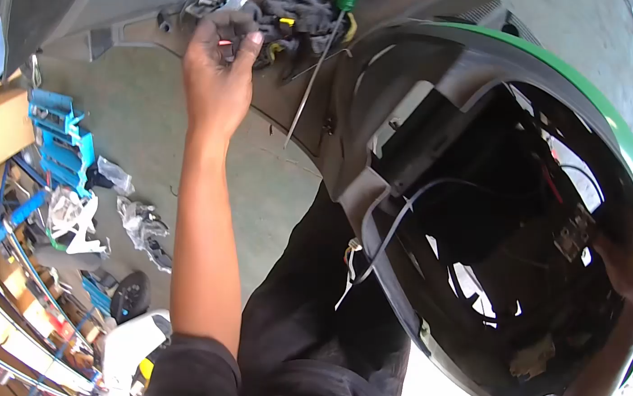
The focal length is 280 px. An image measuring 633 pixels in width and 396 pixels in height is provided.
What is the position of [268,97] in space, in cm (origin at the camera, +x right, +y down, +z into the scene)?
(-8.5, -18.9, 49.6)

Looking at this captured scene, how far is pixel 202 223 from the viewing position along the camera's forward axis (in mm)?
257

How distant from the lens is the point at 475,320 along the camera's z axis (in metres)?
0.396

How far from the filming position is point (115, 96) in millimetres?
1006

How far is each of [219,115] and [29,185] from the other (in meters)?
2.408

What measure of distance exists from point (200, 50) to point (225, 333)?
29.9cm

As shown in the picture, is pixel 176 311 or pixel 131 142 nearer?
pixel 176 311

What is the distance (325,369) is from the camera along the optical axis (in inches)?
15.44

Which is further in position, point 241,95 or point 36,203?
point 36,203

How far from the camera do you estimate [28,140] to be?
4.092 ft

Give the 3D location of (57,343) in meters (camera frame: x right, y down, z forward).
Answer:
(-3.089, 1.806, 1.920)

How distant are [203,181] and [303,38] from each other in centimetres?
31.2

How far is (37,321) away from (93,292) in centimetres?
72.1

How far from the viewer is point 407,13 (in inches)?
13.50

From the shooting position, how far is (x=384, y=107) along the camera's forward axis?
0.254 metres

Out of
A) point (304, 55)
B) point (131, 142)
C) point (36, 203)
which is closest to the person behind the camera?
point (304, 55)

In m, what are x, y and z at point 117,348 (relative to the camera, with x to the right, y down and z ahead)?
(-1.099, 0.865, 1.106)

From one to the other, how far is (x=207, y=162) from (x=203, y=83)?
0.075 metres

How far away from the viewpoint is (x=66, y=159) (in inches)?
44.50

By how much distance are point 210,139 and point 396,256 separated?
1.204 feet

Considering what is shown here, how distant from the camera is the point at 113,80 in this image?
0.959m

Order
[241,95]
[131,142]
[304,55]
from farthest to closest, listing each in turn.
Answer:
[131,142] → [304,55] → [241,95]
